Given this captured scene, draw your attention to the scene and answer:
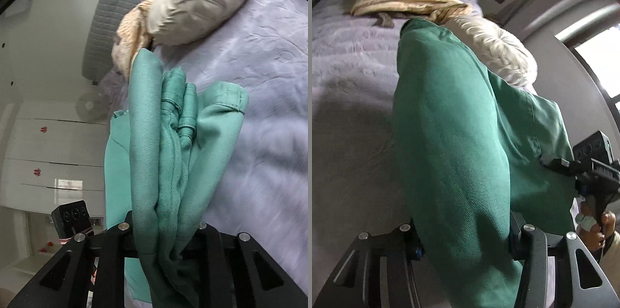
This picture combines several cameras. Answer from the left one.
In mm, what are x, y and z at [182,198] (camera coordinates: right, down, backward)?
(16, 25, -78)

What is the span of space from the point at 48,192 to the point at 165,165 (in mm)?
2205

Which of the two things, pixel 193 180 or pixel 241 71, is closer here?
pixel 193 180

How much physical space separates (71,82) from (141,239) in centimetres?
233.6

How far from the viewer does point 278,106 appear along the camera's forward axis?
9.0cm

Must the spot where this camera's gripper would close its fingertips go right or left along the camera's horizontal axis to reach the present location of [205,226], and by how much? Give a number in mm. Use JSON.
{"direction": "right", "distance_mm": 26}

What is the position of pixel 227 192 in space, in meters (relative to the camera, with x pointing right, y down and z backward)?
(0.082, 0.042, -0.145)

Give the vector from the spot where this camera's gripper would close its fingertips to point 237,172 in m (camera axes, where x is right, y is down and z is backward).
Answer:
(0.080, -0.025, -0.005)

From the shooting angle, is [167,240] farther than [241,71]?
No

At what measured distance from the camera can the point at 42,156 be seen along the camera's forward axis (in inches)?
66.65

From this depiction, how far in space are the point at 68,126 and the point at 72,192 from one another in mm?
1005

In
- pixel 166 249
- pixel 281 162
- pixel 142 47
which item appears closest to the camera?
pixel 166 249

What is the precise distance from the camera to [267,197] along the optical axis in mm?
101

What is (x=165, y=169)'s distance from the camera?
3.01 inches

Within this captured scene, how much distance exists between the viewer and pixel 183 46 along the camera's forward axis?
27.5 centimetres

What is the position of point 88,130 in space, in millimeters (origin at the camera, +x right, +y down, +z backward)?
(-1030, -373, -2128)

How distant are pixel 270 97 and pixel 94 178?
2187mm

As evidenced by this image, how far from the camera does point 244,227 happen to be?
0.117m

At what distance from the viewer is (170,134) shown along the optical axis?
83mm

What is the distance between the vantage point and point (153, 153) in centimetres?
7.2

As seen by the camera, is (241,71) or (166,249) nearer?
(166,249)

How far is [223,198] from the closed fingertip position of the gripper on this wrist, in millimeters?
77

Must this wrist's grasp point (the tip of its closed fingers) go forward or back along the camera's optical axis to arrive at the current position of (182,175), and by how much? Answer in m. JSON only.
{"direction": "back", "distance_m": 0.045}

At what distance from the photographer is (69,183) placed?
71.20 inches

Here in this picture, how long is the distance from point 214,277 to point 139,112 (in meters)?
0.086

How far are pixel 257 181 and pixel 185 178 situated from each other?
9.0 cm

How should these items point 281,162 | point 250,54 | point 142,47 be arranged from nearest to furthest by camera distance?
1. point 281,162
2. point 250,54
3. point 142,47
